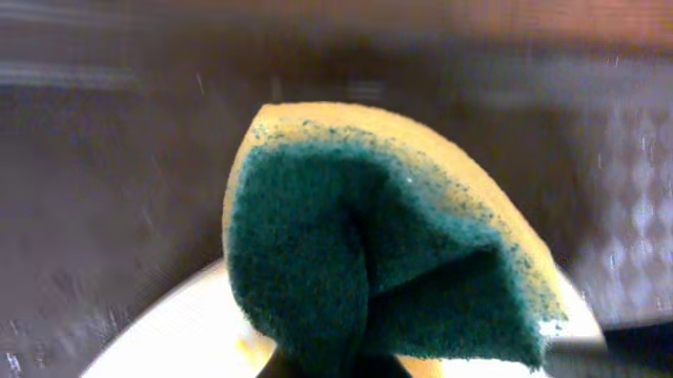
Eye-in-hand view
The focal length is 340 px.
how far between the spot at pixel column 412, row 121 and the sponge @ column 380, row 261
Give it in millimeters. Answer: 60
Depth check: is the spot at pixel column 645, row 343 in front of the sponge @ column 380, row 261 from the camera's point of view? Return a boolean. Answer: false
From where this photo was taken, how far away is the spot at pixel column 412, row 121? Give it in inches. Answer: 4.6
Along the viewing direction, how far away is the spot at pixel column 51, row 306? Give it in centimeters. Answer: 8.9
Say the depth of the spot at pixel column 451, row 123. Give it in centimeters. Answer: 12.2
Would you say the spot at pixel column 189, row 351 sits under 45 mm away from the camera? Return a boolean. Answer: false
